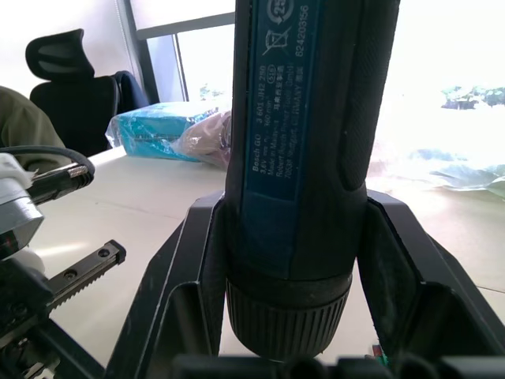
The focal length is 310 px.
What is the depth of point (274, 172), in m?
0.07
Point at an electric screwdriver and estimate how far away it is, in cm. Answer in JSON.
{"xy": [309, 82], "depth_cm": 6.0}
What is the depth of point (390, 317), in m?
0.07
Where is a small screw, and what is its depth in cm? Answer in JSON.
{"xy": [71, 274], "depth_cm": 16.8}
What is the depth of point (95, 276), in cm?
17.5
